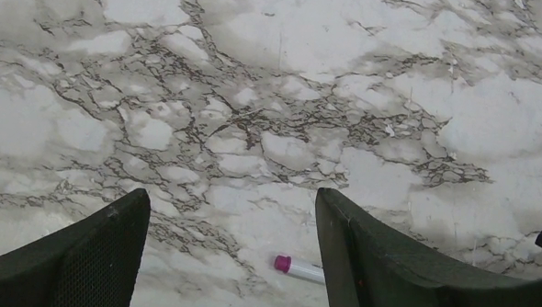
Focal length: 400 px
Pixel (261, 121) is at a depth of 28 centimetres.
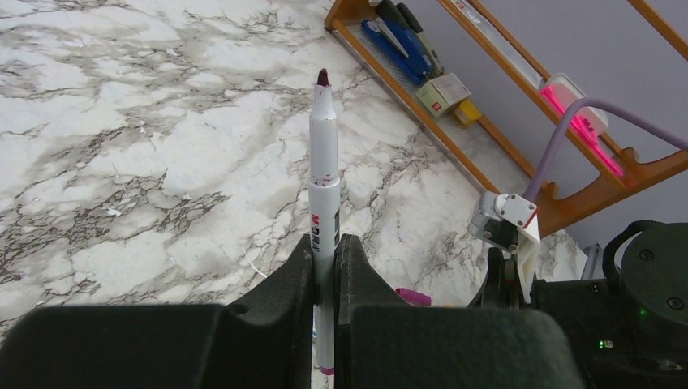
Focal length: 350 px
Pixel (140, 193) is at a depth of 28 centimetres.
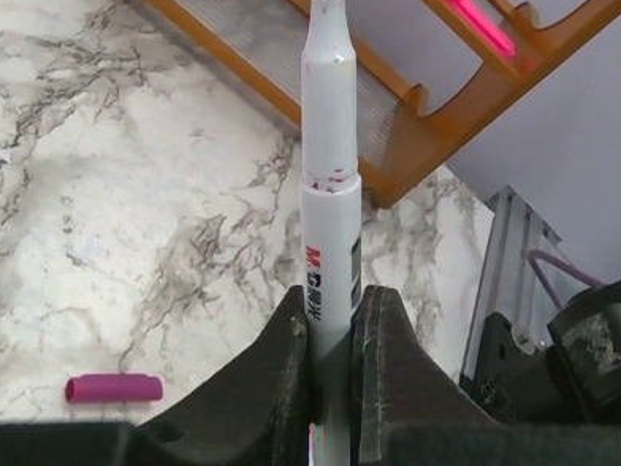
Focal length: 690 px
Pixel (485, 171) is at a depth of 74 centimetres.
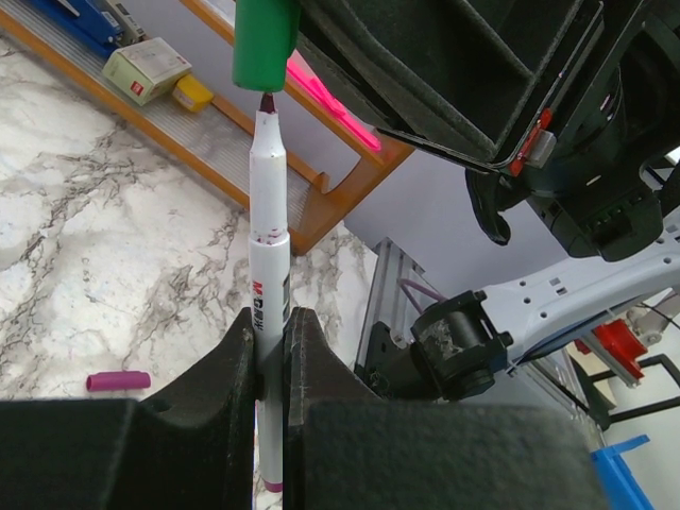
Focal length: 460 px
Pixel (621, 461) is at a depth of 58 centimetres.
